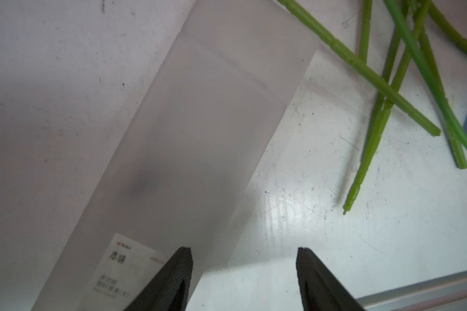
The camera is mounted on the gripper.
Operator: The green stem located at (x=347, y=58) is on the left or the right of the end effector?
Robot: right
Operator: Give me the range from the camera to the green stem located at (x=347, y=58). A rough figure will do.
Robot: approximately 114 millimetres
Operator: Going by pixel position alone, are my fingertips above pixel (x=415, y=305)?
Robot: yes
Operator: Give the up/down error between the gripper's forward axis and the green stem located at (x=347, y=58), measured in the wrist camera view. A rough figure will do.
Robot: up by 88 millimetres
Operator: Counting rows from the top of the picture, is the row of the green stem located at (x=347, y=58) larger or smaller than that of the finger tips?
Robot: smaller
